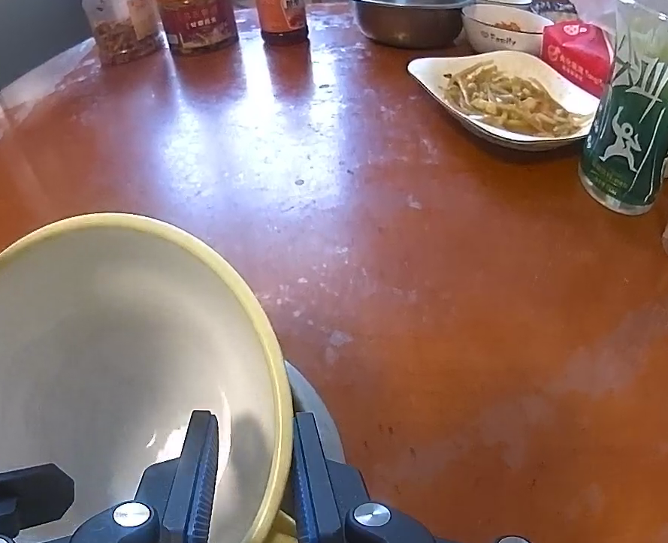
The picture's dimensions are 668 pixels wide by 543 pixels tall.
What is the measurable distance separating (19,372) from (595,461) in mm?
251

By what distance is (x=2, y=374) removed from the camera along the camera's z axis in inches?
4.67

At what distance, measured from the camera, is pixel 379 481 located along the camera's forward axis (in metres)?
0.191

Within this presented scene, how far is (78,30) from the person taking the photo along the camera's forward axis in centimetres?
112.0

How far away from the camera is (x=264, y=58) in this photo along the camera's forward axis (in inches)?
20.25

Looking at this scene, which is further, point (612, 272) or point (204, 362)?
point (612, 272)

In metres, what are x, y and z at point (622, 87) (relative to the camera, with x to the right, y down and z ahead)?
(0.200, -0.125, 0.252)

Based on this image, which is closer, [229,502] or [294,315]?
[229,502]

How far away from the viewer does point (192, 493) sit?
0.260 ft

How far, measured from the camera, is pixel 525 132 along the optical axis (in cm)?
35.3

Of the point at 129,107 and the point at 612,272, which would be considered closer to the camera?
the point at 612,272

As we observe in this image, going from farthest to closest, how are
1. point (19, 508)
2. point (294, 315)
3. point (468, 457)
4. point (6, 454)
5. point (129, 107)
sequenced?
1. point (129, 107)
2. point (294, 315)
3. point (468, 457)
4. point (6, 454)
5. point (19, 508)

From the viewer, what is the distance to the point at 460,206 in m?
0.313

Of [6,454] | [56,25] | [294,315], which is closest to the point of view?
[6,454]

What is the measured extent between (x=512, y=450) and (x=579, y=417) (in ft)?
0.144

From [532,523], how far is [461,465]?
0.045 m

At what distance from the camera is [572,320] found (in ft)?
0.806

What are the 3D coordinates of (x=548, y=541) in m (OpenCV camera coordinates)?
(0.102, 0.116, 0.166)

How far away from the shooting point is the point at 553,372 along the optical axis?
0.224m

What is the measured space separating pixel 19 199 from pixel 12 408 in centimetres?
32.1

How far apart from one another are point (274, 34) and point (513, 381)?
0.496 meters

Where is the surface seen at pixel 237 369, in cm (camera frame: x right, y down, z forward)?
(-2.7, 2.7, 12.4)

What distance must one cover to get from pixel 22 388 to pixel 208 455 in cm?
8.0
